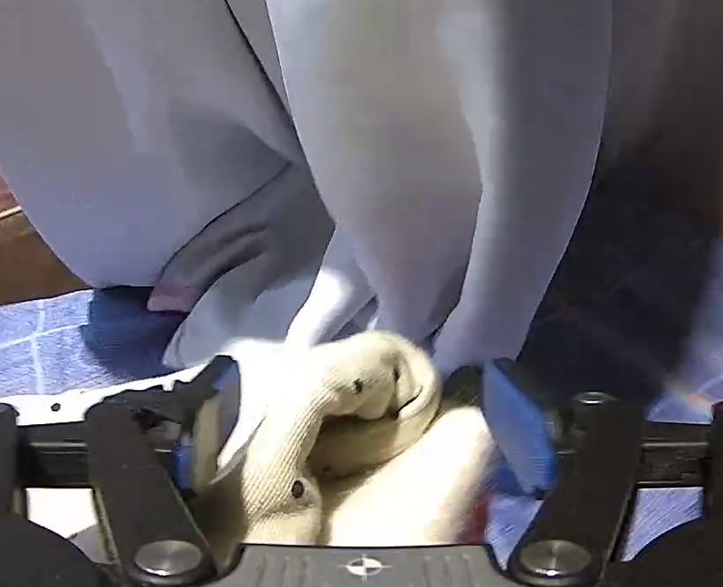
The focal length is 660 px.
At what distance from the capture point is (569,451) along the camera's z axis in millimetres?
83

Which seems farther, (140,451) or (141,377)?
(141,377)

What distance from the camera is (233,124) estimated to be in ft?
1.515

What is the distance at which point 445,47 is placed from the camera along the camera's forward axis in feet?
0.774

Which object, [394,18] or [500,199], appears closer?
[394,18]

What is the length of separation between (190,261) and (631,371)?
0.400m

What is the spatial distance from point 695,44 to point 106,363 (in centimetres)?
71.7

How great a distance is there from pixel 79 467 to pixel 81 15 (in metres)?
0.375

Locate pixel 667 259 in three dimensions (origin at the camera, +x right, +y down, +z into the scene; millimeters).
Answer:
(340, -31, 677)

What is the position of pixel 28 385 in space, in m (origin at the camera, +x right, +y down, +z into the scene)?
(-0.304, 0.092, 0.547)

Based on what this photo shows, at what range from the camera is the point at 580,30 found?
9.06 inches

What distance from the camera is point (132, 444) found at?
0.266 ft

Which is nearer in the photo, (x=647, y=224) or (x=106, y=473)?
(x=106, y=473)

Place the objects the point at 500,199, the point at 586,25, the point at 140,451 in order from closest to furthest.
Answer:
the point at 140,451, the point at 586,25, the point at 500,199

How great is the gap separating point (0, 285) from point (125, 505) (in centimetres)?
114.0

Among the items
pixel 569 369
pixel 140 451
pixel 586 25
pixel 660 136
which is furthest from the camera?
pixel 660 136

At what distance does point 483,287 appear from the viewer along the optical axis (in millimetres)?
330

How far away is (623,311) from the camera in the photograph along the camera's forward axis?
0.604m

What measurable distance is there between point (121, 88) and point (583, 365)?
42.8 centimetres

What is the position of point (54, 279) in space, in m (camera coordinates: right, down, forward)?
(-0.547, -0.013, 1.086)

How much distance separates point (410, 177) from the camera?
30.9cm

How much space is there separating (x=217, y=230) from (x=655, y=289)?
1.431 ft

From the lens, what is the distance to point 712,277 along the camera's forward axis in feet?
2.105
